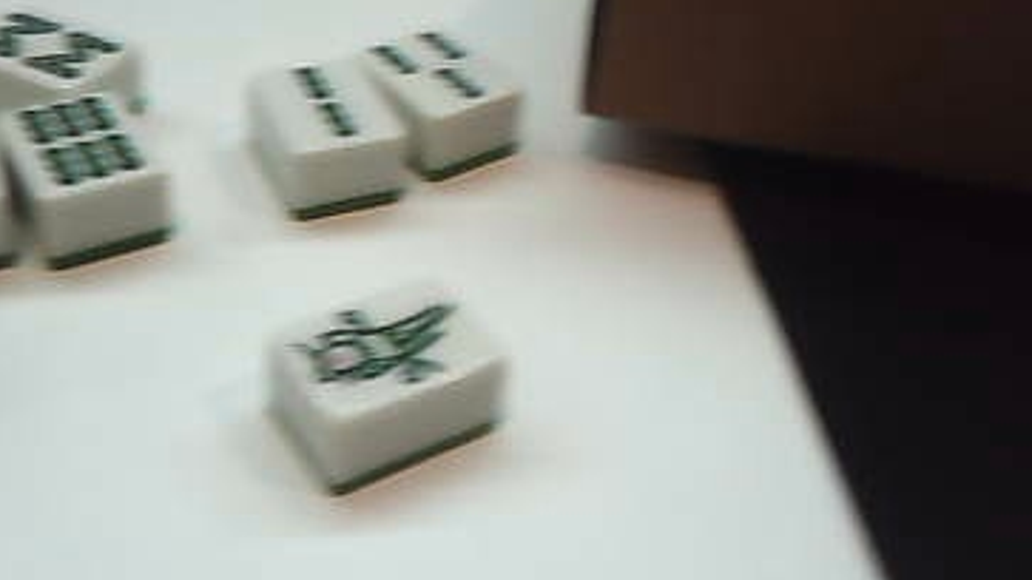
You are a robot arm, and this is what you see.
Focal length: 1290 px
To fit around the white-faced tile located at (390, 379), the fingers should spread 4.9 cm.
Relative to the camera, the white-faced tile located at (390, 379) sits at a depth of 26.6 cm.
